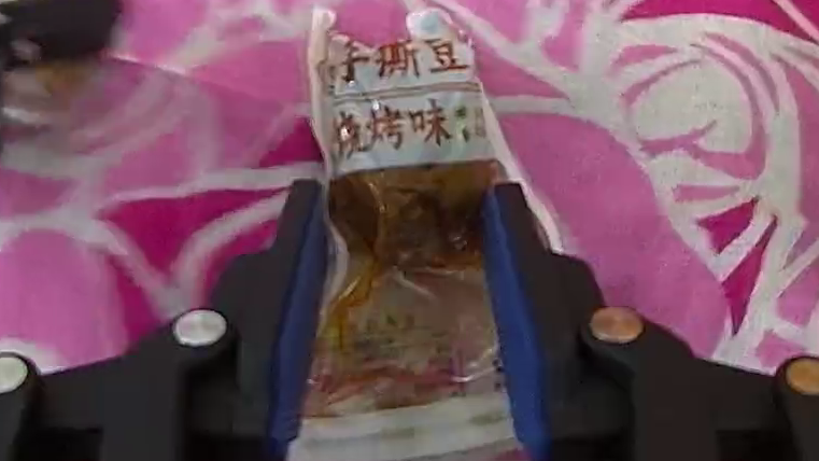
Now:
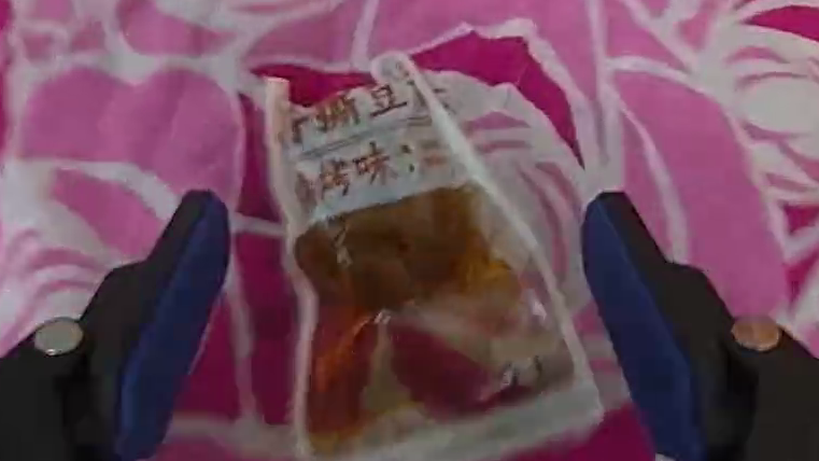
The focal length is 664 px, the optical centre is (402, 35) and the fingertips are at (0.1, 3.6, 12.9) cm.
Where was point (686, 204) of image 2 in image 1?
[591, 250]
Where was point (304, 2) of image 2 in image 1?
[138, 127]
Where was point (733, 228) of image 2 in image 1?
[651, 265]
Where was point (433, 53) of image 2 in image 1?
[276, 146]
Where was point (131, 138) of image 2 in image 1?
[6, 315]
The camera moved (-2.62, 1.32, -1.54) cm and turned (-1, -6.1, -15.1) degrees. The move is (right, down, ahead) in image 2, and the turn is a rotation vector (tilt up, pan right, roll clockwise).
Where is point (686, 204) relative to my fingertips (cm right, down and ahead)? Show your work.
Same point in image 1: (591, 250)
Lens distortion: noticeable, but triangulation still works here
With the camera's turn undone = (591, 250) rotated by (1, 6.1, 15.1) degrees = (604, 296)
Parallax in y = 296 - 204 = 92 px
Pixels from centre = 296 - 35 = 261 px
Depth = (focal length * move down - pixels from centre * move ahead) / parallax = (664 * 1.32 - 261 * (-1.54)) / 92 = (876.48 - (-401.94)) / 92 = 1278.42 / 92 = 13.9 cm
Right of the camera ≈ 6.5 cm
Down from the camera ≈ 3.9 cm
From the fingertips = (right, down, depth) - fingertips = (6.5, 3.9, 13.9) - (0.1, 3.6, 12.9) = (6.4, 0.3, 1.0) cm
Would the fingertips close on that exact spot? no
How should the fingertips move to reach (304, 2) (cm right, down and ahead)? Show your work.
Same point in image 1: (138, 127)
Lens distortion: too large to triangulate
Depth by eye ≈ 17.6 cm
Right of the camera = (x - centre x) * depth / focal length = (304 - 402) * 17.6 / 664 = -2.6 cm
Down from the camera = (y - centre y) * depth / focal length = (2 - 35) * 17.6 / 664 = -0.9 cm
From the fingertips = (right, down, depth) - fingertips = (-2.6, -0.9, 17.6) - (0.1, 3.6, 12.9) = (-2.7, -4.5, 4.7) cm
Would the fingertips close on that exact spot? no
